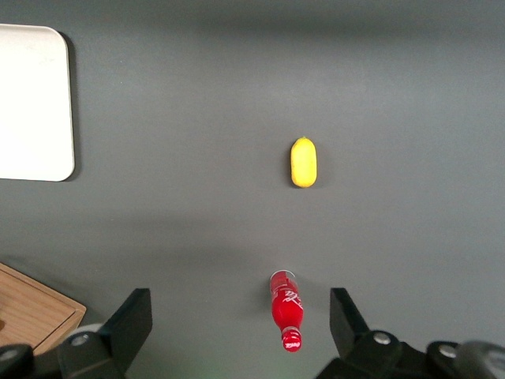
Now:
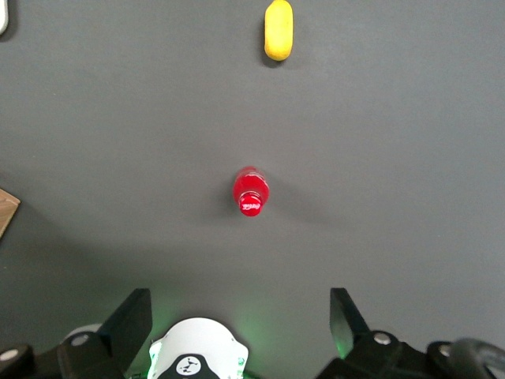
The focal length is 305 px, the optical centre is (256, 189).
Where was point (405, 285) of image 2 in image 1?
hidden
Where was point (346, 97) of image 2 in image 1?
[365, 208]
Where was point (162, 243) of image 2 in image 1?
[208, 337]
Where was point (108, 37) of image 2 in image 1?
[156, 172]
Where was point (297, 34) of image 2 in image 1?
[318, 159]
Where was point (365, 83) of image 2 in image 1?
[381, 195]
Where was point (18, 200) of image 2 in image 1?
[85, 308]
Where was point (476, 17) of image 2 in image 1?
[478, 134]
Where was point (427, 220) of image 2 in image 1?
[442, 307]
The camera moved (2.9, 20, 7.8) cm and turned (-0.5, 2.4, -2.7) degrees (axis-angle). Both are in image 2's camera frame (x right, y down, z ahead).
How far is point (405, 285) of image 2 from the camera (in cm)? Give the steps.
Match in image 1: hidden, so can't triangulate
Depth ≈ 59.2 cm
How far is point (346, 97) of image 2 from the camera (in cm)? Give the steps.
Match in image 1: (365, 208)
Lens distortion: small
Without the rotation = (365, 208) rotated by (0.5, -2.4, 2.7) degrees = (350, 210)
Parallax in y = 210 - 97 = 113 px
Pixels from centre = 210 - 189 = 21 px
Depth = (focal length × move down - pixels from centre × move ahead) / parallax = (305 × 20 - 21 × 7.8) / 113 = (6100 - 163.8) / 113 = 5936.2 / 113 = 52.5 cm
